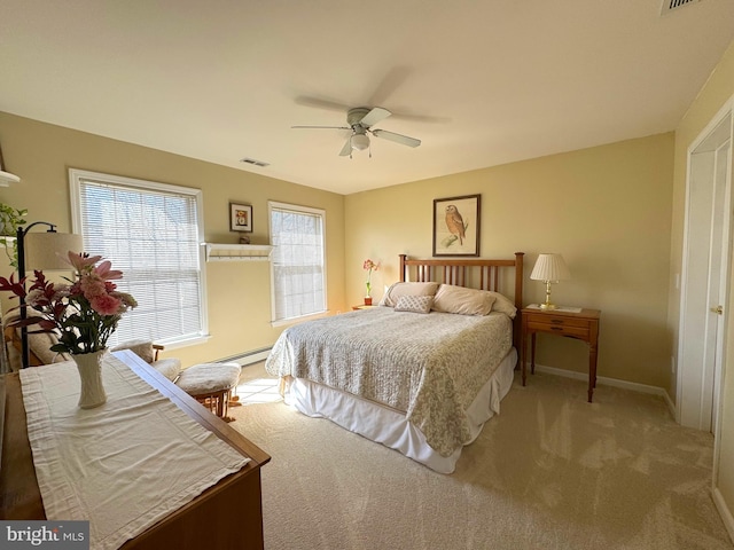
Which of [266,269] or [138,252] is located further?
[266,269]

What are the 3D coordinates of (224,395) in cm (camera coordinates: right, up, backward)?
(-112, -95, -233)

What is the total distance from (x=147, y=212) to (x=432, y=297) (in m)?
3.12

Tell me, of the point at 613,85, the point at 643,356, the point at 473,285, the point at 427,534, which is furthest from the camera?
the point at 473,285

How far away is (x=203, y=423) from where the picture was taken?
39.7 inches

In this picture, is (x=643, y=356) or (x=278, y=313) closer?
(x=643, y=356)

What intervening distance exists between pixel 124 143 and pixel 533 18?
3.31 metres

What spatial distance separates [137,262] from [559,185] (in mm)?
4350

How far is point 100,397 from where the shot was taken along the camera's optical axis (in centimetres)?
110

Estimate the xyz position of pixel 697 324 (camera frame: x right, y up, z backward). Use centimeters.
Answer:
(242, -36, -218)

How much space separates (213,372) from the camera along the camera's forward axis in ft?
7.86

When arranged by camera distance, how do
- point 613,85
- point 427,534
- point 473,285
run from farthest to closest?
point 473,285, point 613,85, point 427,534

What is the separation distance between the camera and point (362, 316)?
312 centimetres

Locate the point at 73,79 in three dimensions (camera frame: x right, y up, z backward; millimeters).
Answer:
(-1778, 1186, -1808)

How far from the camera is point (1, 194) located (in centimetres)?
218

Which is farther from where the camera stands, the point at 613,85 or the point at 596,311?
the point at 596,311

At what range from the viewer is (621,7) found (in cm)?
133

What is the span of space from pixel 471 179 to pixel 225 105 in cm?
280

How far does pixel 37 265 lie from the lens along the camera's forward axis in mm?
1678

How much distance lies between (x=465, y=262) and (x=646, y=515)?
2623mm

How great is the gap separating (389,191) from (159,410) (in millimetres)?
3959

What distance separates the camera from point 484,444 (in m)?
2.12

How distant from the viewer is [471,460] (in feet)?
6.43
